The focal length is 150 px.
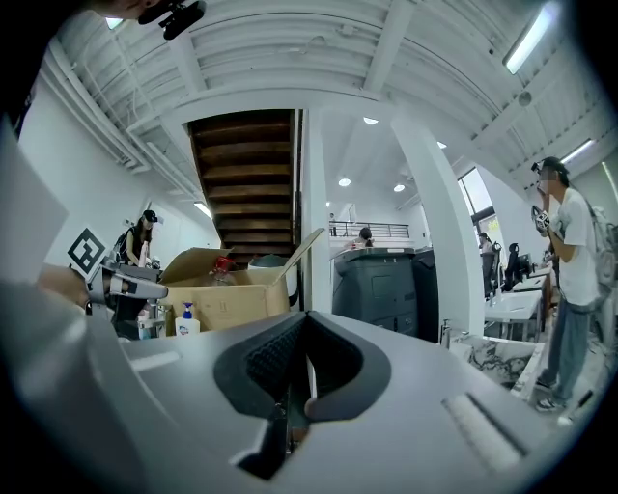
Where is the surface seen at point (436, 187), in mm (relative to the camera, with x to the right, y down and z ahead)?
(869, -377, 777)

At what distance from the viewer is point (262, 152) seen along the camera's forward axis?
4.916 feet

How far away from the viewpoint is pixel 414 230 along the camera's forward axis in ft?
18.898

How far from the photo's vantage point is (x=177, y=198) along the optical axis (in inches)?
90.29

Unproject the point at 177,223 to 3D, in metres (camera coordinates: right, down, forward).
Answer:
(-2.876, -0.421, 2.519)

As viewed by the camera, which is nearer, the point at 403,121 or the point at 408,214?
the point at 403,121

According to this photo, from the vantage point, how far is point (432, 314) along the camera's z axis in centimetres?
83.6

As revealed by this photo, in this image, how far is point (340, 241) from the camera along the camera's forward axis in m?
5.404

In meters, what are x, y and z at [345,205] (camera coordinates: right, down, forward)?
(1.546, -1.606, 6.174)

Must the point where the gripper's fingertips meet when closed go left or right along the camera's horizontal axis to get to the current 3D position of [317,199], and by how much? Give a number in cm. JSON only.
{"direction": "right", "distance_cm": 5.1}

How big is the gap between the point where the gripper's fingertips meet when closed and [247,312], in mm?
425

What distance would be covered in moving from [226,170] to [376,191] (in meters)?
6.220

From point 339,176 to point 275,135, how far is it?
14.438ft

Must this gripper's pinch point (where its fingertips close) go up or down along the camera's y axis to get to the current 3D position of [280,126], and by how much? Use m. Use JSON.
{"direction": "up", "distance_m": 1.296}

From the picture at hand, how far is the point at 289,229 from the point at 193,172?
188.1 centimetres

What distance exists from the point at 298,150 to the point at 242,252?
6.204 feet

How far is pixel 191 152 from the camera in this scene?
141.3 centimetres

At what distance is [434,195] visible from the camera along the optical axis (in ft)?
2.661

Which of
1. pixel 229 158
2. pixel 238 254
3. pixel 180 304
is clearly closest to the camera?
pixel 180 304

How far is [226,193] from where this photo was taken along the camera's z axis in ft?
5.797

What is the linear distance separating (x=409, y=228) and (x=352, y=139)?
4707 millimetres

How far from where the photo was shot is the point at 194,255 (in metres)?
0.557

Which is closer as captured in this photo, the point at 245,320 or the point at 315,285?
the point at 245,320

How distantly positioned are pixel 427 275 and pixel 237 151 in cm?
226.2

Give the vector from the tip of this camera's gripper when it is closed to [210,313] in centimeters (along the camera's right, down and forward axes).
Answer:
(-33.8, 19.3, 31.9)

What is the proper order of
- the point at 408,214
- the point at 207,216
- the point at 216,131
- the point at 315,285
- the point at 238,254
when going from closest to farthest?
1. the point at 315,285
2. the point at 216,131
3. the point at 238,254
4. the point at 207,216
5. the point at 408,214

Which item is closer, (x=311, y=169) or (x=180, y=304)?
(x=180, y=304)
